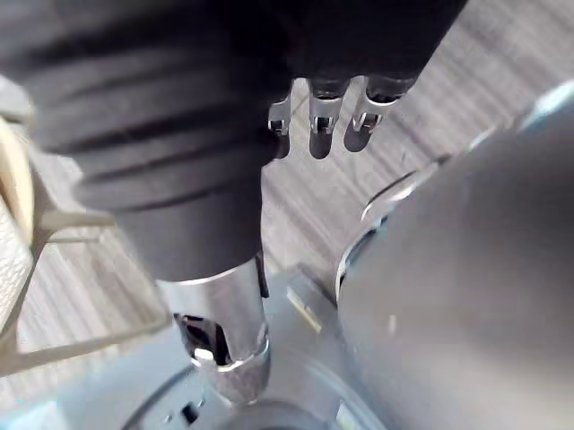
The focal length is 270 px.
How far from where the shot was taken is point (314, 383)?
15.70 inches

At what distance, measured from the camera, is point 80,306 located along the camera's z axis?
1.010m

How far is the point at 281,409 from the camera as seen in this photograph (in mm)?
334

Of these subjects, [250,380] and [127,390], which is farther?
[127,390]

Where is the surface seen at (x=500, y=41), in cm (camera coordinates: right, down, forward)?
(40.6, -33.3, 48.7)

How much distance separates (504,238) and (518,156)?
0.034 meters

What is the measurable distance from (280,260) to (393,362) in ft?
1.808

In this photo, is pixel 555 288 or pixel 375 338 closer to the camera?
pixel 555 288

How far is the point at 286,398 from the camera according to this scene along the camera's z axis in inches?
13.86

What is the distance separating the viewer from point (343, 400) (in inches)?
16.10

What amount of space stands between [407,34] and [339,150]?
575 mm

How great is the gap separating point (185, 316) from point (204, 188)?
34mm

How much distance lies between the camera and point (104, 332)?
962 mm

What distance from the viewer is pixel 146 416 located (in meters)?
0.240

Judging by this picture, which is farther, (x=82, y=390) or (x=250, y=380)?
(x=82, y=390)

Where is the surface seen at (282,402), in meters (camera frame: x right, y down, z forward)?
(0.006, 0.223, 0.342)

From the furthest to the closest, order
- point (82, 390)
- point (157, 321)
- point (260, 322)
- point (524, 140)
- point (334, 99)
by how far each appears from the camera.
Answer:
1. point (157, 321)
2. point (82, 390)
3. point (334, 99)
4. point (524, 140)
5. point (260, 322)

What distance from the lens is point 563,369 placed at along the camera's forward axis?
0.081 metres

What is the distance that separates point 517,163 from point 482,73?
1.811 ft

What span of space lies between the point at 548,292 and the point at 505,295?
0.48 inches

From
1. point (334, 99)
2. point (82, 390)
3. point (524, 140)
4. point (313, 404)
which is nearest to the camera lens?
point (524, 140)

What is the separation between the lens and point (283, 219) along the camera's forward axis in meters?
0.687

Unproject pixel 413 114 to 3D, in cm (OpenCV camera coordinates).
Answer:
(27.4, -22.5, 55.4)
